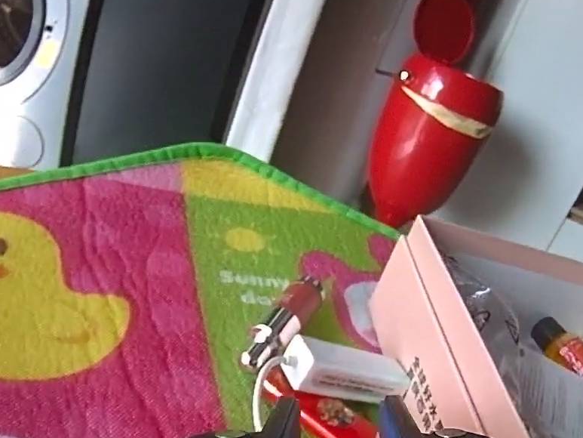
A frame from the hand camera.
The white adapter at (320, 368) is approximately 1.0 in in width.
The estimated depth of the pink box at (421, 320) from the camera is 10.6 in.
